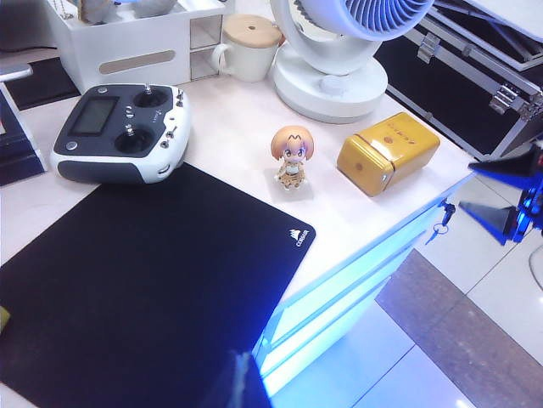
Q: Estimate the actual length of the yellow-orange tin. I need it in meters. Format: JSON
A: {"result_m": 0.148}
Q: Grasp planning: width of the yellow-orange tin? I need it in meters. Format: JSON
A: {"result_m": 0.088}
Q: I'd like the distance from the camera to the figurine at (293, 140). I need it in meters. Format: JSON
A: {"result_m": 0.476}
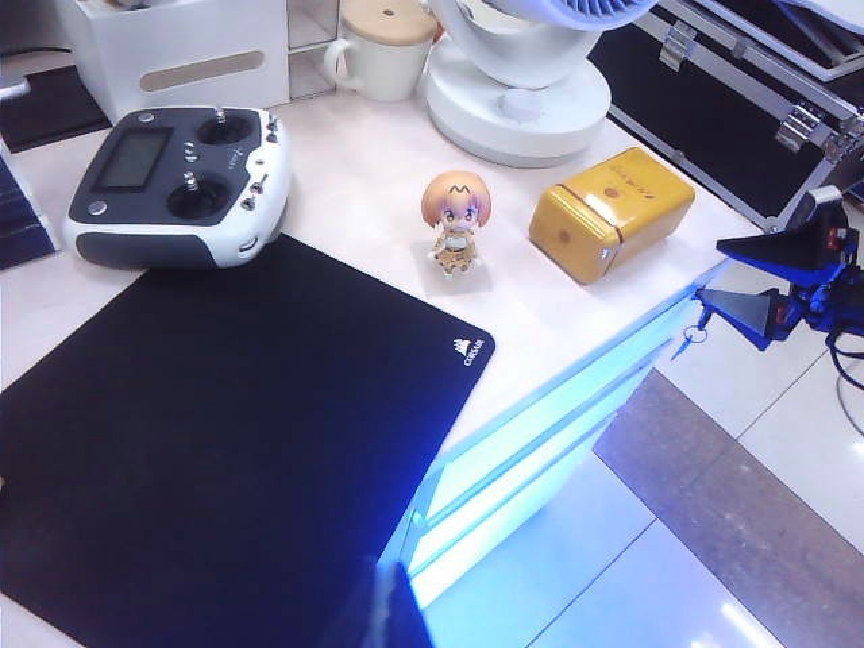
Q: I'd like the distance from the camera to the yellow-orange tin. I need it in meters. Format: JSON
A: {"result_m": 0.533}
